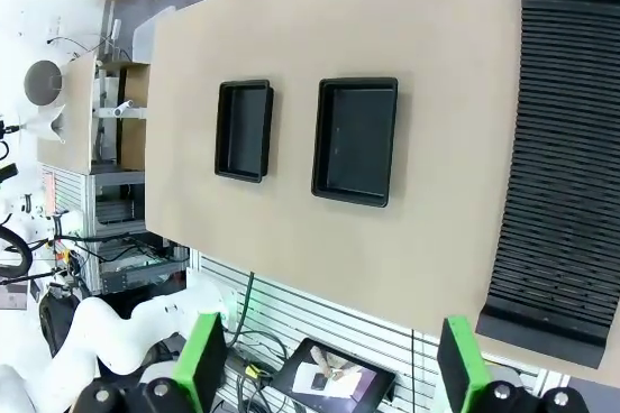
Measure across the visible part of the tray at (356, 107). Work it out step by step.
Real size ≈ 18.8 cm
Edges: (349, 201), (359, 79)
Apparent size = √((359 - 349)² + (201 - 79)²) = 122 px
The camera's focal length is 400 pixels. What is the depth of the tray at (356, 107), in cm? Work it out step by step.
Depth = focal length · real size / apparent size = 400 · 18.8 / 122 = 61.6 cm
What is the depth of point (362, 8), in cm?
59.3
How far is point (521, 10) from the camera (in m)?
0.446
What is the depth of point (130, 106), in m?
1.854
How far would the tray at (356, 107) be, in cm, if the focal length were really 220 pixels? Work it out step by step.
Depth = focal length · real size / apparent size = 220 · 18.8 / 122 = 33.9 cm
